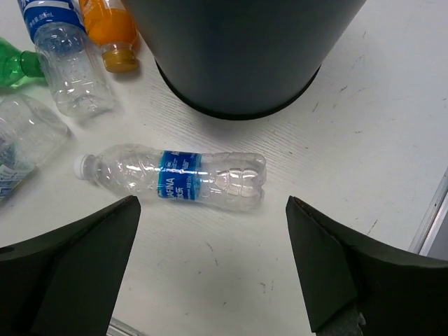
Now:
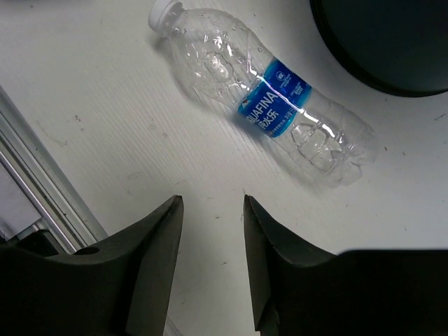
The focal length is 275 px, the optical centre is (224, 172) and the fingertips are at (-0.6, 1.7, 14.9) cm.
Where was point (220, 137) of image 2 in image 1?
[166, 216]
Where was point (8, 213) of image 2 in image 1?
out of view
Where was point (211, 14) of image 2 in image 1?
[105, 154]
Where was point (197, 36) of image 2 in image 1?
[107, 170]
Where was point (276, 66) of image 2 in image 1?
[164, 158]
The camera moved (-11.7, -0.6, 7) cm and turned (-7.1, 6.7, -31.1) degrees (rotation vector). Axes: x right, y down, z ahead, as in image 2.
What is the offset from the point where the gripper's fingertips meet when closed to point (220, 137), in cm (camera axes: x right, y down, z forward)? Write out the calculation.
Match in image 1: (166, 216)
Lens distortion: small
Without the rotation = (166, 216) rotated by (7.1, -6.7, 31.1) degrees = (127, 138)
Parallax in x = 127 − 220 = -93 px
Pixels from centre = 127 − 224 = -97 px
Depth = (focal length × move right − pixels from centre × move ahead) / parallax = (275 × (-11.7) − (-97) × 7) / (-93) = (-3217.5 − (-679)) / (-93) = -2538.5 / (-93) = 27.3 cm
Right of the camera = (x − centre x) × depth / focal length = (220 − 224) × 27.3 / 275 = -0.4 cm
Down from the camera = (y − centre y) × depth / focal length = (137 − 172) × 27.3 / 275 = -3.5 cm
From the fingertips = (right, down, depth) − fingertips = (-0.4, -3.5, 27.3) − (-0.6, 1.7, 14.9) = (0.2, -5.2, 12.4) cm
Between the fingers? no
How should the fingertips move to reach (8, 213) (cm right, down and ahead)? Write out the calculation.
Match in image 1: out of view, so can't triangulate
Estimated depth ≈ 26.6 cm
Right of the camera ≈ -21.2 cm
Down from the camera ≈ 4.1 cm
From the fingertips = (right, down, depth) − fingertips = (-21.2, 4.1, 26.6) − (-0.6, 1.7, 14.9) = (-20.6, 2.4, 11.7) cm
Between the fingers? no
